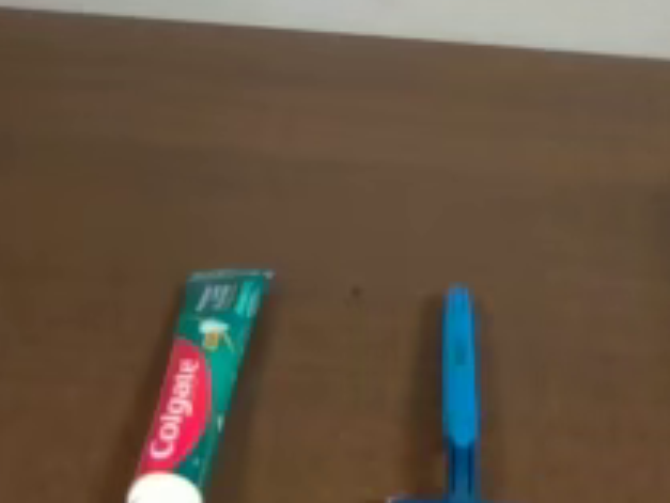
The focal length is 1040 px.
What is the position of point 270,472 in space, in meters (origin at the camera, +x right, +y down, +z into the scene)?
(-0.020, 0.069, 0.332)

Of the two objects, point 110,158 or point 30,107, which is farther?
point 30,107

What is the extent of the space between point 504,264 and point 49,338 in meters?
0.182

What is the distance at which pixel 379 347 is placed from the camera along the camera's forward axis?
384 millimetres

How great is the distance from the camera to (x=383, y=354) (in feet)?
1.249

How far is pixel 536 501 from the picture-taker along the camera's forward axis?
12.86 inches

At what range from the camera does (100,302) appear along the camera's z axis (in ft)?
1.306

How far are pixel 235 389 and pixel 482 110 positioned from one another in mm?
245

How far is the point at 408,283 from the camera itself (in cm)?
41.6

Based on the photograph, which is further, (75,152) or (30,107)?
(30,107)

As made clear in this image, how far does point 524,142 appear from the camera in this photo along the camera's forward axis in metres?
0.518

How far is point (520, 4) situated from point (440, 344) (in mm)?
289

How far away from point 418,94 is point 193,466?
30.4 centimetres

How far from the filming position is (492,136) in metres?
0.520

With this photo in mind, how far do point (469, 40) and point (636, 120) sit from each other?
0.401ft

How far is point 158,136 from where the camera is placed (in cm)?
50.5

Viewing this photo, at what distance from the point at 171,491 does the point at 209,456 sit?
2.3cm

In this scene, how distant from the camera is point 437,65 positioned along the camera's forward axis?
1.926 ft

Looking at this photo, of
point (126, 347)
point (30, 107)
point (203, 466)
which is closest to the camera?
point (203, 466)

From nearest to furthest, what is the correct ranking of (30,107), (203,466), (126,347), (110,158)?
(203,466) < (126,347) < (110,158) < (30,107)

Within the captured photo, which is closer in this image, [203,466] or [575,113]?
[203,466]

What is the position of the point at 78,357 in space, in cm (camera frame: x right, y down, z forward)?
(-9.0, 3.7, 37.2)

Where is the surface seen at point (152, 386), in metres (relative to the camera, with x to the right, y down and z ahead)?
(-0.062, 0.045, 0.361)
